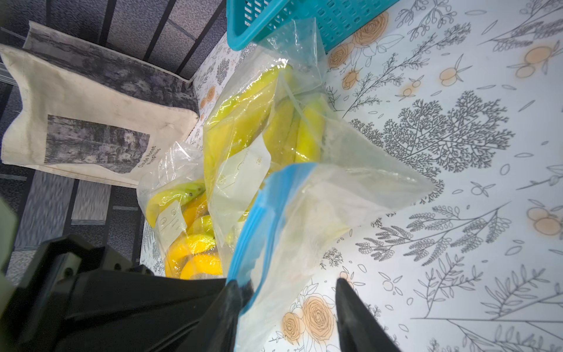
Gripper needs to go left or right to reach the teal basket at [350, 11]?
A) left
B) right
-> B)
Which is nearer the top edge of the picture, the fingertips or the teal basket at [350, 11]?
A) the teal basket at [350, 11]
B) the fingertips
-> A)
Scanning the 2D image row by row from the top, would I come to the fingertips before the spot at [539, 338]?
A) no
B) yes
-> B)
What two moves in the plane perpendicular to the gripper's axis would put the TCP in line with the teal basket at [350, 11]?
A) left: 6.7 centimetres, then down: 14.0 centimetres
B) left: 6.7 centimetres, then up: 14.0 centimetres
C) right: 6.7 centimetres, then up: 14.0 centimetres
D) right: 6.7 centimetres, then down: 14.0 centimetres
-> C)
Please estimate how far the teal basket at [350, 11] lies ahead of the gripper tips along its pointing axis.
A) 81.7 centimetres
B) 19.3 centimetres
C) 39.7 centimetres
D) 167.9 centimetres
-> B)
